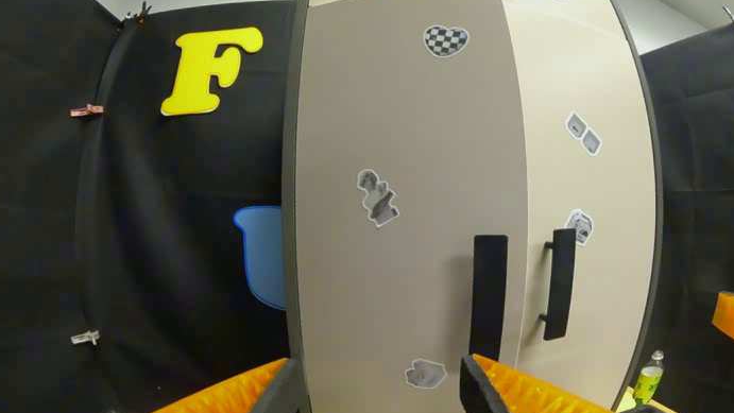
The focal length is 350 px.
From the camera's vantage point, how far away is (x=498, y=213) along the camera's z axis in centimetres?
36.6

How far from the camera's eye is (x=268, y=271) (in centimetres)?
93.4

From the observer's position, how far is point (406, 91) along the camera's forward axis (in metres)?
0.39

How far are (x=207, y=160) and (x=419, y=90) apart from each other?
0.74 meters

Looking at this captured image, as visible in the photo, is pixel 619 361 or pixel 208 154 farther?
pixel 208 154

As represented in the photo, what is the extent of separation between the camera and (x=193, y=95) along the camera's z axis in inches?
35.61

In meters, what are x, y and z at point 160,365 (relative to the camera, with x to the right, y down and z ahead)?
(-0.626, 0.543, 0.779)

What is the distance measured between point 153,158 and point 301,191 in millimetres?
714

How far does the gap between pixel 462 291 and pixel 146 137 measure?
38.41 inches

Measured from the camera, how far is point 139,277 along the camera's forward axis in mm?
805

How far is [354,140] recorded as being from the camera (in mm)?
411

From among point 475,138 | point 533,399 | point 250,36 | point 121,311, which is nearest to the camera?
point 533,399

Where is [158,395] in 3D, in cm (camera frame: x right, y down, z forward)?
(-64.9, 65.9, 74.3)

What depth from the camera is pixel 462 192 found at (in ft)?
1.24

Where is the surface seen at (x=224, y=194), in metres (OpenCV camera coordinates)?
(-0.411, -0.037, 0.919)

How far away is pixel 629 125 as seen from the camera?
1.320 feet

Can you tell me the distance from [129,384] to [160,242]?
1.730ft

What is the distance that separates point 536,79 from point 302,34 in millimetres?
354

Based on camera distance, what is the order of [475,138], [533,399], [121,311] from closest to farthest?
1. [533,399]
2. [475,138]
3. [121,311]

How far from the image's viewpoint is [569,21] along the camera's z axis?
41.7 cm

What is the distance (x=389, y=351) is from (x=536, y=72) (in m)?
0.49

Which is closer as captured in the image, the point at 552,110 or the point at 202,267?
the point at 552,110

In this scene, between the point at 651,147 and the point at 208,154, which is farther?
the point at 208,154
